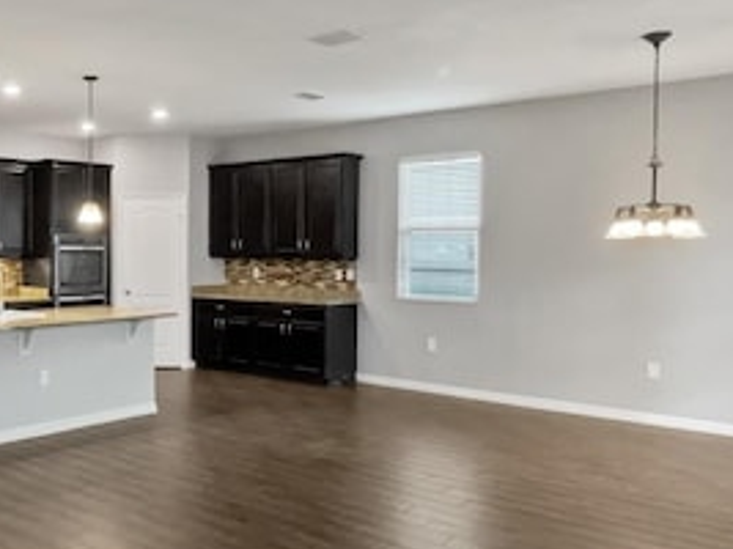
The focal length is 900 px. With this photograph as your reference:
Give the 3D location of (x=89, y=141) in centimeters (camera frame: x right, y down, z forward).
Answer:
(-336, -159, 1089)

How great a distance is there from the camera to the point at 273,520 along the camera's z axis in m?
4.61

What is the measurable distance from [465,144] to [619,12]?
3595 millimetres

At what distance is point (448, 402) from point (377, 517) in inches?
159

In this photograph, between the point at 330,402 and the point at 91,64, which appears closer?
the point at 91,64

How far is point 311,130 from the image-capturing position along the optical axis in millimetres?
10177

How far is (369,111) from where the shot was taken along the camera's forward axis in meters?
8.99

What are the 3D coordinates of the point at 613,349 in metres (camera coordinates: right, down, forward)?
(2.07, 0.68, 8.09)

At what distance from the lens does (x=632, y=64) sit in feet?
23.1

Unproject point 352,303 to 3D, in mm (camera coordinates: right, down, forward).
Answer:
(-175, 333, 9825)

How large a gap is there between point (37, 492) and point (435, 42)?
3.74 meters

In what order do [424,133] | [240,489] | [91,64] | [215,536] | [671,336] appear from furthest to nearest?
[424,133]
[671,336]
[91,64]
[240,489]
[215,536]

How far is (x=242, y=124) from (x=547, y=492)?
5701mm

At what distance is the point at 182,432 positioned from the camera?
6.82 metres

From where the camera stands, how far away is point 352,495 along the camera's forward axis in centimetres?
518

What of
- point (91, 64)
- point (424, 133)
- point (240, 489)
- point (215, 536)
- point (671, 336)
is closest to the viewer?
point (215, 536)

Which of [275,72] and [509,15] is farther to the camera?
[275,72]

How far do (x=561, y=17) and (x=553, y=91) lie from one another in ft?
8.37

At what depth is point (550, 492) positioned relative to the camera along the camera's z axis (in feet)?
17.8

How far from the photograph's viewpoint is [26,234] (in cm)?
991

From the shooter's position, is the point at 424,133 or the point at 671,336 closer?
the point at 671,336

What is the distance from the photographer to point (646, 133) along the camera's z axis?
314 inches

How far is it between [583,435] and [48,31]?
4.86 m
